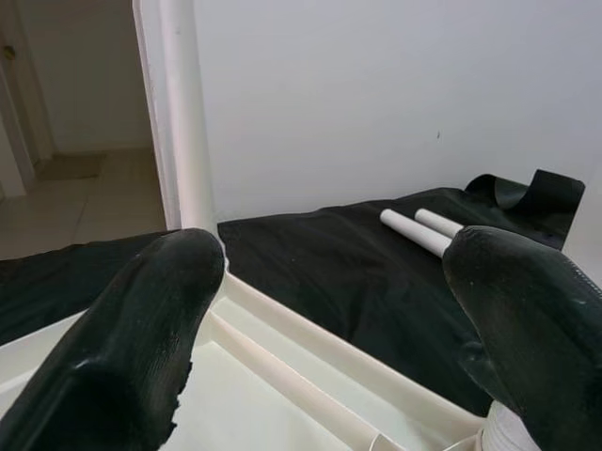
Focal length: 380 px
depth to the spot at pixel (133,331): 6.1 cm
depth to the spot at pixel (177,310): 7.1 cm
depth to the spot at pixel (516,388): 7.5 cm
